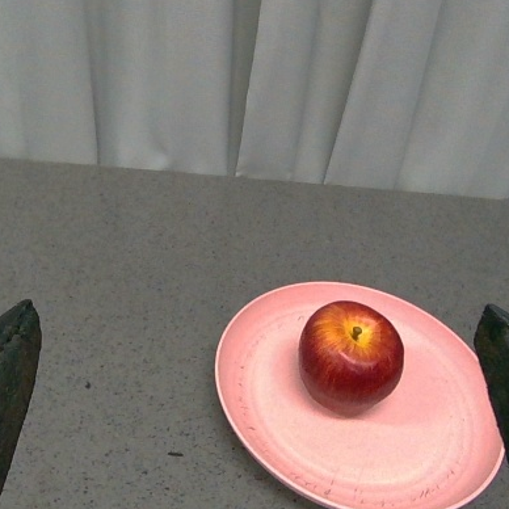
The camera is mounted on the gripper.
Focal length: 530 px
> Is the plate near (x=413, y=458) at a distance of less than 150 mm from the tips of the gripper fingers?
No
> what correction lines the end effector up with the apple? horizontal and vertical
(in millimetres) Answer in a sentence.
Lining up the fingers on the apple means moving them 97 mm to the right and 202 mm down.
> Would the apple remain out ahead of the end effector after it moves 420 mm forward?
No
